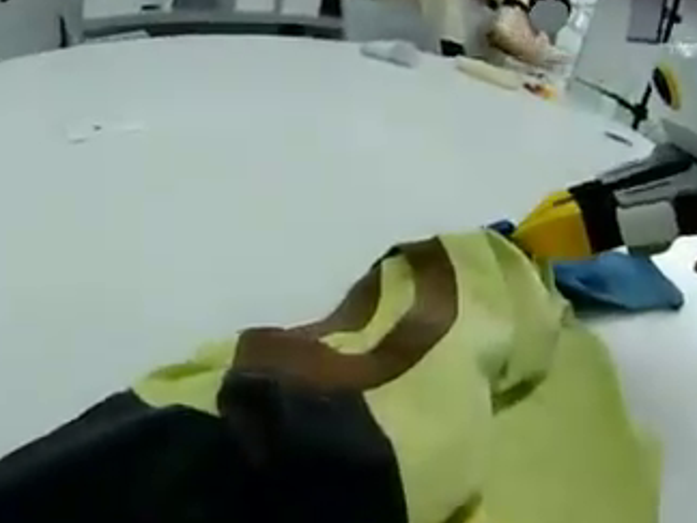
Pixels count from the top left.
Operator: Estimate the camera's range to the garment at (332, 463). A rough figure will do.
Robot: 12 cm
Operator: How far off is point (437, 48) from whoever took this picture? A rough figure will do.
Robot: 151 cm
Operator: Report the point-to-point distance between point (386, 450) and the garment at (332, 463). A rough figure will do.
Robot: 2 cm
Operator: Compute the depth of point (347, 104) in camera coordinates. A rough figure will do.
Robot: 59 cm
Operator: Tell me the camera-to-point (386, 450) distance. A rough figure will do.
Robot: 13 cm
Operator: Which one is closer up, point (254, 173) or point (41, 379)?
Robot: point (41, 379)
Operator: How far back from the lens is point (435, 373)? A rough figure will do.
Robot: 16 cm
